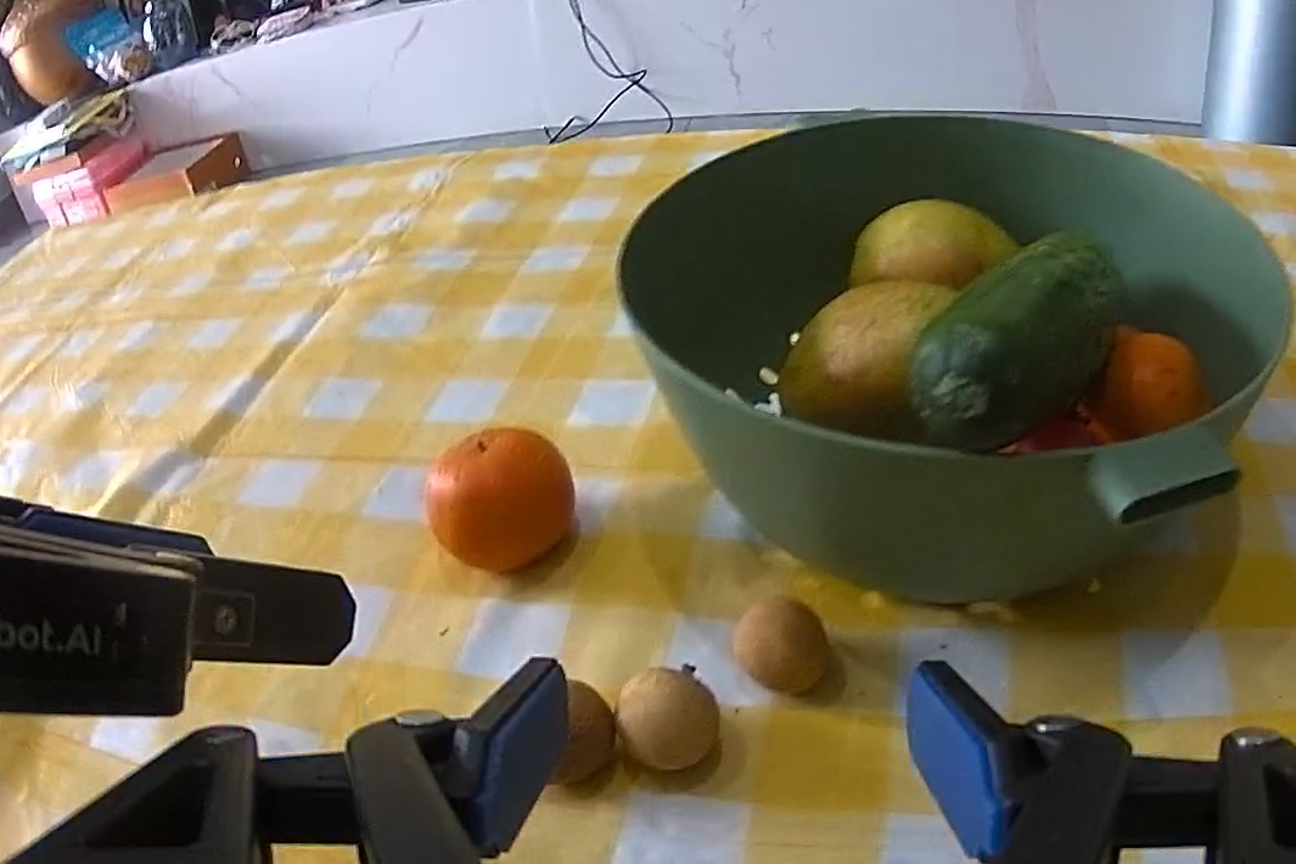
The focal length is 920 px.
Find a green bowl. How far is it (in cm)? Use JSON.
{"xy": [875, 529], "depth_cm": 21.2}
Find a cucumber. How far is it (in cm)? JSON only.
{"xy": [1010, 342], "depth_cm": 17.3}
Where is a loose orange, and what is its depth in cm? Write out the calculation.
Location: (499, 497)
Endpoints: (431, 536), (568, 467)
Size in pixels = sqrt((568 - 431)**2 + (536 - 467)**2) = 153 px
True size ~ 4.8 cm
Distance = focal length * true size / size in pixels = 920 * 4.8 / 153 = 28.9 cm
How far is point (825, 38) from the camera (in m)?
1.57
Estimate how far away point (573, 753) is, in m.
0.21
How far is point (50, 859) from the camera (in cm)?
5.4
